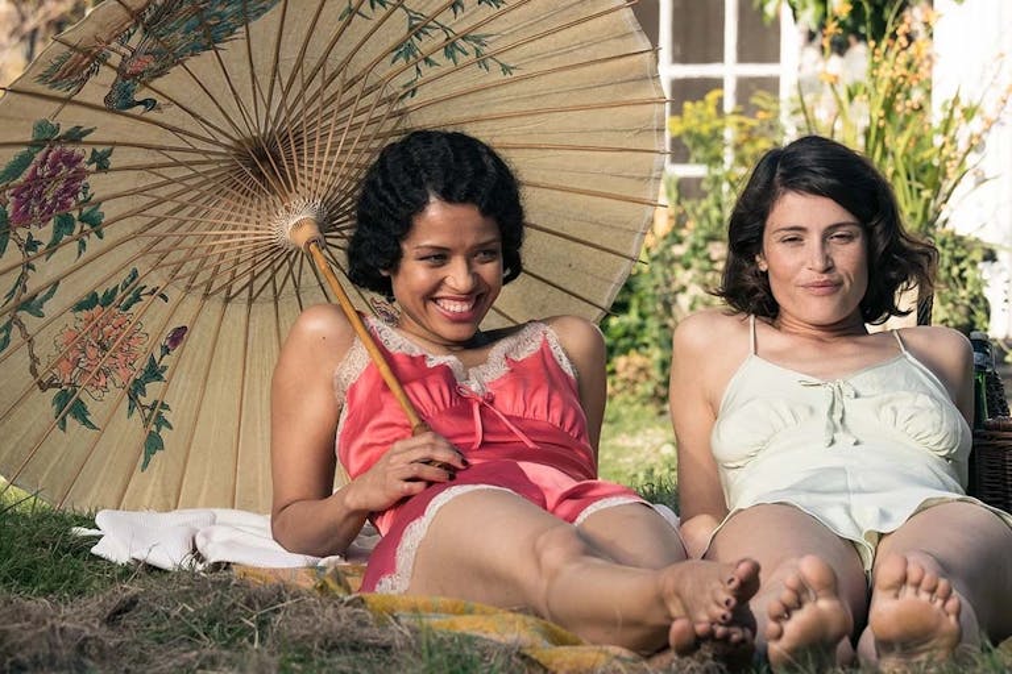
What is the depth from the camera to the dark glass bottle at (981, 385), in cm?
370.5
